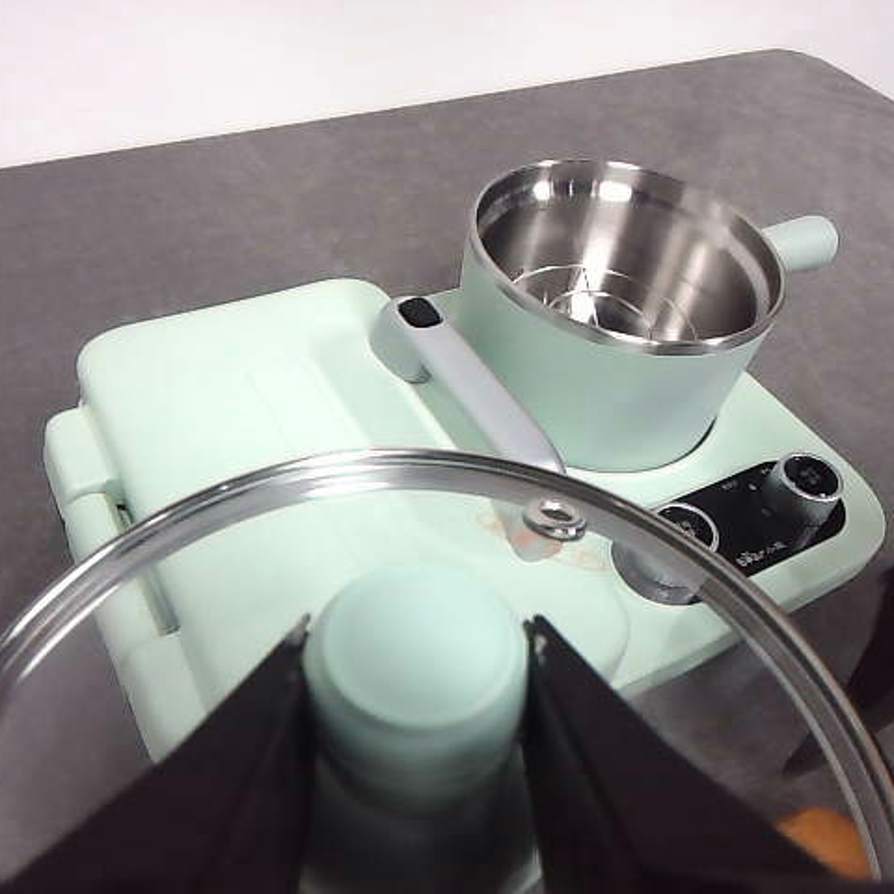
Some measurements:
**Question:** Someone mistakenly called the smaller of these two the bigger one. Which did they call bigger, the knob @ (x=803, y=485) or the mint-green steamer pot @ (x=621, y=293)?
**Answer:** the knob

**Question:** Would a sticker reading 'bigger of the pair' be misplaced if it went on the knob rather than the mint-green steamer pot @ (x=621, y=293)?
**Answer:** yes

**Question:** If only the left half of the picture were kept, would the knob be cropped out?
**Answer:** yes

